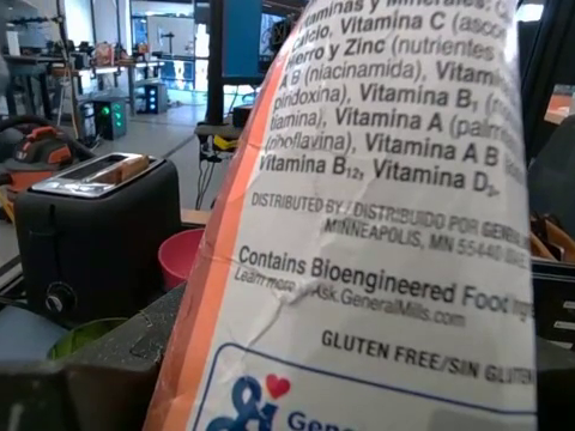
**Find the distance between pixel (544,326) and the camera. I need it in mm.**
713 mm

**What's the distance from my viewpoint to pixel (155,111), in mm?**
4769 mm

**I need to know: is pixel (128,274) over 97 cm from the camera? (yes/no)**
no

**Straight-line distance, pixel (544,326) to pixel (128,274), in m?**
0.711 m

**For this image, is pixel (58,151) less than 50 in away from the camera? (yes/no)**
no

